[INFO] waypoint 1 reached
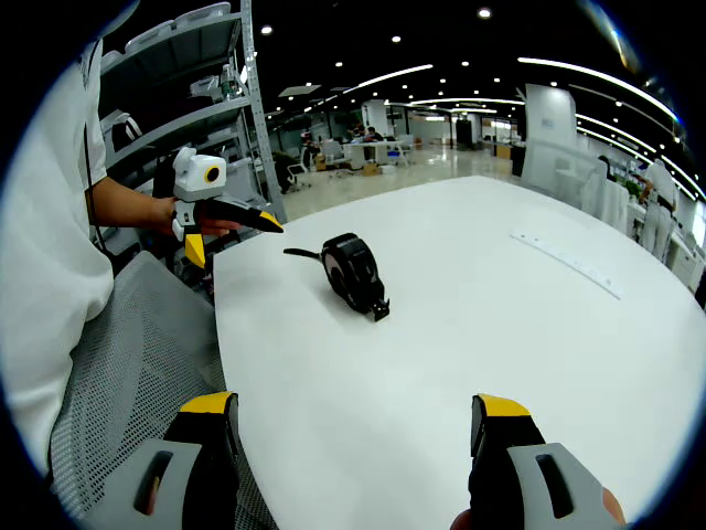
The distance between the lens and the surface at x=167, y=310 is two hundred forty-five millimetres.
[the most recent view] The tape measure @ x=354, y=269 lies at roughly two hundred seventy-two millimetres from the camera.
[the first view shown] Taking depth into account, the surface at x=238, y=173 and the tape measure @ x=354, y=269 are one thousand one hundred seventy-eight millimetres apart.
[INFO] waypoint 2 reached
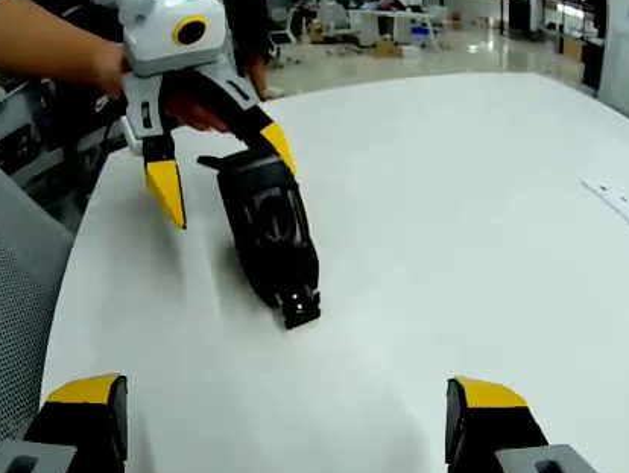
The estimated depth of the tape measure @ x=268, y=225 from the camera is one hundred eighty-three millimetres.
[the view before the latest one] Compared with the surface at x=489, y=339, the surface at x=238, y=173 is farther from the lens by eight hundred forty-nine millimetres.
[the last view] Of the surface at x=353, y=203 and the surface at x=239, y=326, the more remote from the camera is the surface at x=353, y=203.
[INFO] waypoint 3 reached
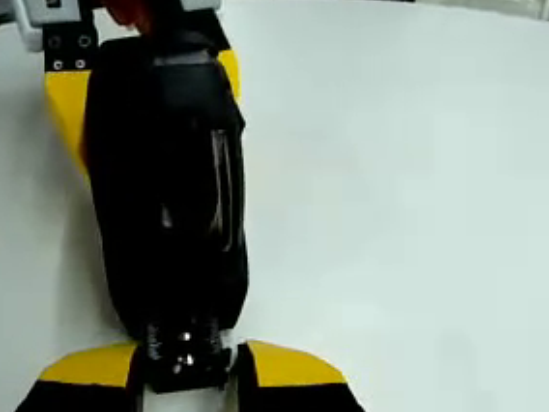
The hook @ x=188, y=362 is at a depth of one hundred twenty-one millimetres.
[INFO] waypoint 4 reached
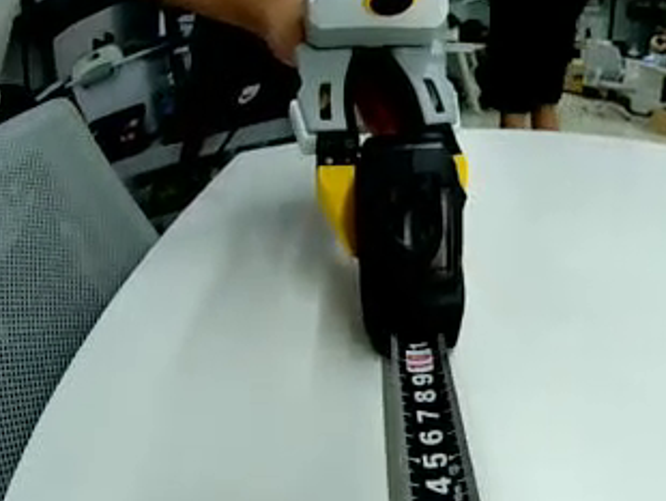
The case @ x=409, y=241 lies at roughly one hundred eighty-six millimetres from the camera.
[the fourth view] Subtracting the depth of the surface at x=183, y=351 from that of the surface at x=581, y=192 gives one hundred fifteen millimetres.
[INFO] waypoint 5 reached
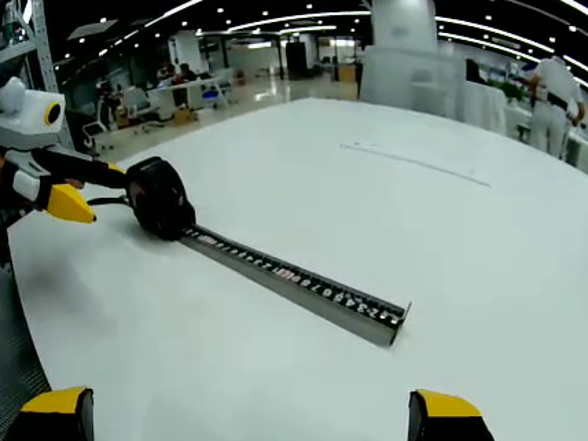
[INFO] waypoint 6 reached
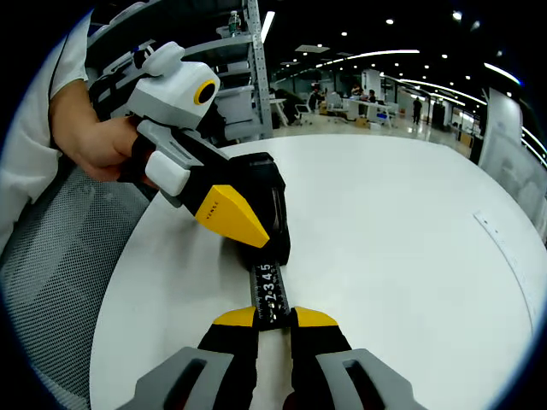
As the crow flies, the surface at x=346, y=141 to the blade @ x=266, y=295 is four hundred eighty-three millimetres.
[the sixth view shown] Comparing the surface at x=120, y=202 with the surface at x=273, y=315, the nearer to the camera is the surface at x=273, y=315.
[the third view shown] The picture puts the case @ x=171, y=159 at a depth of one hundred five millimetres.
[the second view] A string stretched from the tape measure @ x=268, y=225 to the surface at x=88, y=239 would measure two hundred forty-eight millimetres.
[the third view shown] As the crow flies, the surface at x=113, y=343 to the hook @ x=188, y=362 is thirty-four millimetres.
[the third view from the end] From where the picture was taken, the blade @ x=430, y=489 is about one hundred twenty millimetres away.
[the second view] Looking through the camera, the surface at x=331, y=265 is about two hundred thirty-six millimetres away.
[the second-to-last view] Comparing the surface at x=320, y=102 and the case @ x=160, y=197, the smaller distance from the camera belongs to the case @ x=160, y=197.
